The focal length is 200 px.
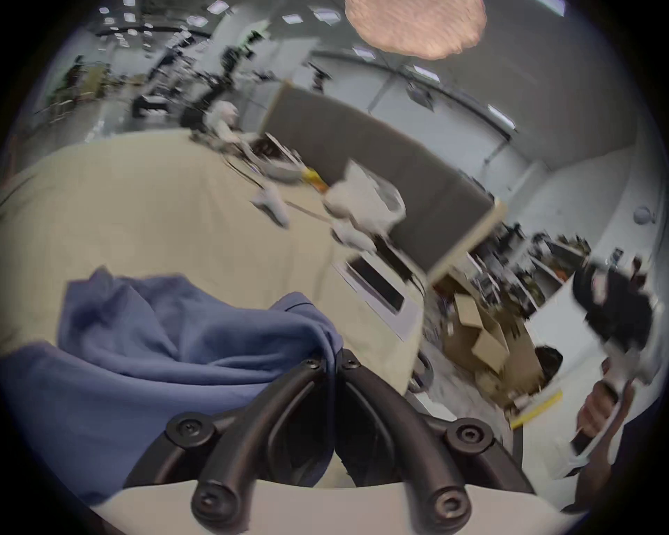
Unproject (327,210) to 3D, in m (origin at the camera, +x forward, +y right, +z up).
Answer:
(0.594, -0.023, 0.179)

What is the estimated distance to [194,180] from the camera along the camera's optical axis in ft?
1.18

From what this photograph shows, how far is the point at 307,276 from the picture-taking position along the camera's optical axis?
34.5 cm

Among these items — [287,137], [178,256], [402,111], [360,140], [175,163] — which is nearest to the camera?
[178,256]

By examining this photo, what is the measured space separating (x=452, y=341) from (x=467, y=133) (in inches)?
256.61

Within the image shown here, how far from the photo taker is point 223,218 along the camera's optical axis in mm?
328

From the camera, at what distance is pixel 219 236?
295mm

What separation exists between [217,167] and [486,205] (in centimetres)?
83.8

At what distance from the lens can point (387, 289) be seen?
0.44 meters

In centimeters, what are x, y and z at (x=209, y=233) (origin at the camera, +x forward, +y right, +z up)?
(28.8, -21.1, 6.0)

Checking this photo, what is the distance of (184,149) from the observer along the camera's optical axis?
432 mm

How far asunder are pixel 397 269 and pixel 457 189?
1.120ft

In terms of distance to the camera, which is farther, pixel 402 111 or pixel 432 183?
pixel 402 111

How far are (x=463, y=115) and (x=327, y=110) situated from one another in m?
6.75

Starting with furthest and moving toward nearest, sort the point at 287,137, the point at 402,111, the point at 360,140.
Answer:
the point at 402,111 → the point at 287,137 → the point at 360,140

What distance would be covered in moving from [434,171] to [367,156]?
0.24m

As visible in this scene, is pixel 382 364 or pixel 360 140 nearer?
pixel 382 364

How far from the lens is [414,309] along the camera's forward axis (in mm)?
447

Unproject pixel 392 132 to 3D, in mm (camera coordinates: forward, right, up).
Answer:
(572, 202, 480)

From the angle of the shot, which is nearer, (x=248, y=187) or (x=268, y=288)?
(x=268, y=288)

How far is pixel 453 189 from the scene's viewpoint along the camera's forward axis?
1.767ft

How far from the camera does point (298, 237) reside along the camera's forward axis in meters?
0.41

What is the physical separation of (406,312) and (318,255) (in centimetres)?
23.3
